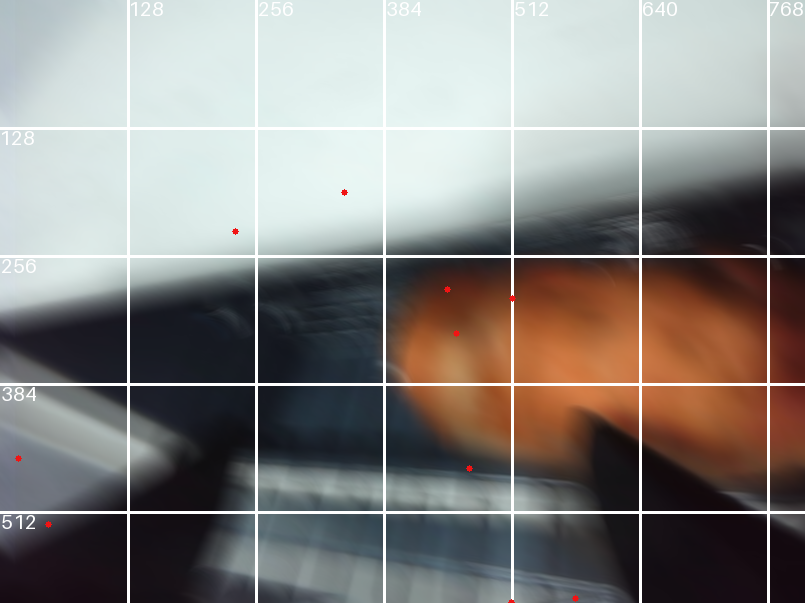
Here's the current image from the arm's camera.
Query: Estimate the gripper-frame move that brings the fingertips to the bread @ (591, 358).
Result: I can touch the bread @ (591, 358) with my fingertips by moving 4.0 cm to the right, 1.2 cm up and 1.3 cm forward.
